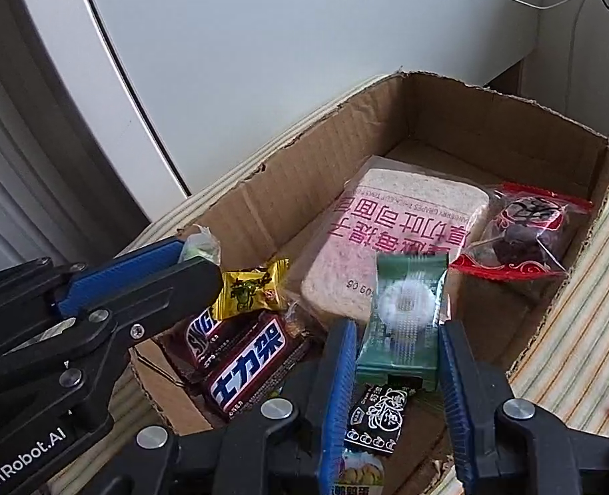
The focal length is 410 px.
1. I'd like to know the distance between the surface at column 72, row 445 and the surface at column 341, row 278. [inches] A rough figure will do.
6
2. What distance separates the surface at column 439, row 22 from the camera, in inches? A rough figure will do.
16
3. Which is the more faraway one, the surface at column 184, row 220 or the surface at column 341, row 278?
surface at column 184, row 220
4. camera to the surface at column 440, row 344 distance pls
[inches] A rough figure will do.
4
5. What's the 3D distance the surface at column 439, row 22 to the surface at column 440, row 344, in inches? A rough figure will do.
17
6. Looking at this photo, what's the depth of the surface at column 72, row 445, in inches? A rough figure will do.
3
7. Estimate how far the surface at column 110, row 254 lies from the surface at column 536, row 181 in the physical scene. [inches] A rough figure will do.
18
